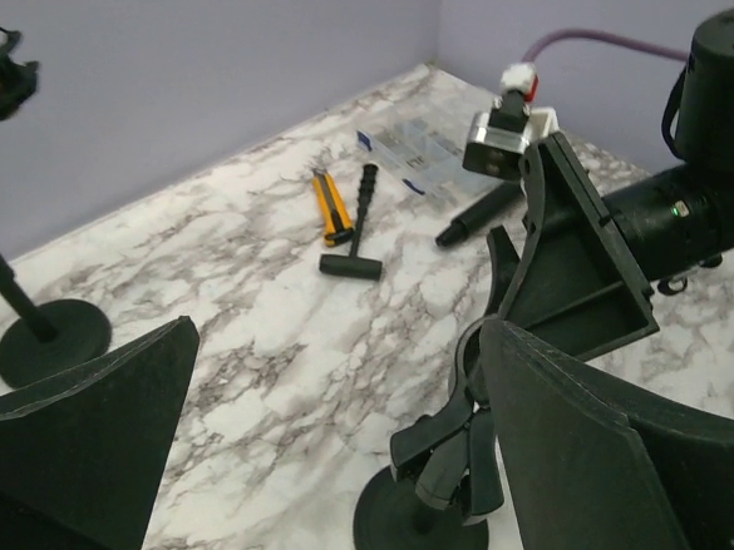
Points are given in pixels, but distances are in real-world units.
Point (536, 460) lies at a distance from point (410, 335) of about forty-two centimetres.
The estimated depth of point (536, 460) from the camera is eleven centimetres.
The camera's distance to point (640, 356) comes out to fifty-one centimetres.
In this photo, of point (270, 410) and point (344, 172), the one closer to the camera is point (270, 410).
